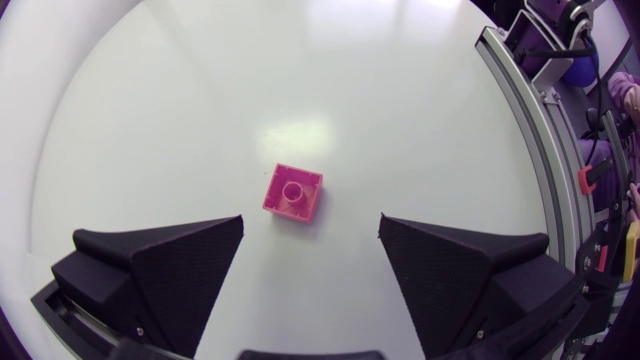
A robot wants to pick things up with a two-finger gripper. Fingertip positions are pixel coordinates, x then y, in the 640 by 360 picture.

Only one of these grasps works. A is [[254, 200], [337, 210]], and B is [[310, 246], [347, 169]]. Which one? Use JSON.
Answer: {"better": "A", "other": "slips"}

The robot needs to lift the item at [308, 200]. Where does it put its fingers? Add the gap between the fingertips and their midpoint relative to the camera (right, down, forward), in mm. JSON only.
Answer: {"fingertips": [[260, 187], [333, 207]], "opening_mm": 54, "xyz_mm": [-10, 24, 158]}

